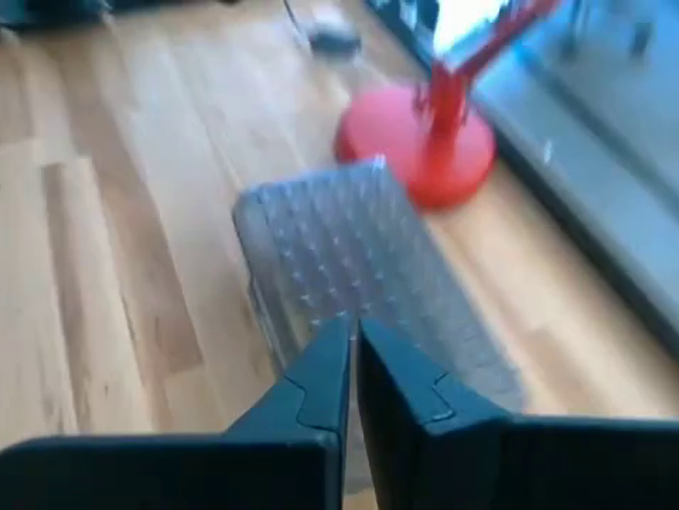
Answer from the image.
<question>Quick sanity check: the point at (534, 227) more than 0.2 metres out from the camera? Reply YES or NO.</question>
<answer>YES</answer>
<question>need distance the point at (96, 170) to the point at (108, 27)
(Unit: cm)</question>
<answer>approx 21.7 centimetres</answer>
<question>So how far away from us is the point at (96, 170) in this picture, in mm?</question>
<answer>I'd say 384 millimetres.</answer>
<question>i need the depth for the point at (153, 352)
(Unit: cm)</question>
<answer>It's roughly 30.8 centimetres from the lens.</answer>
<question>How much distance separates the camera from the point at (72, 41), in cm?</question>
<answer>It's about 47.5 centimetres away.</answer>
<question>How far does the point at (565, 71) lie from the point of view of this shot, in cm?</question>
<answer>The point at (565, 71) sits about 209.4 centimetres away.</answer>
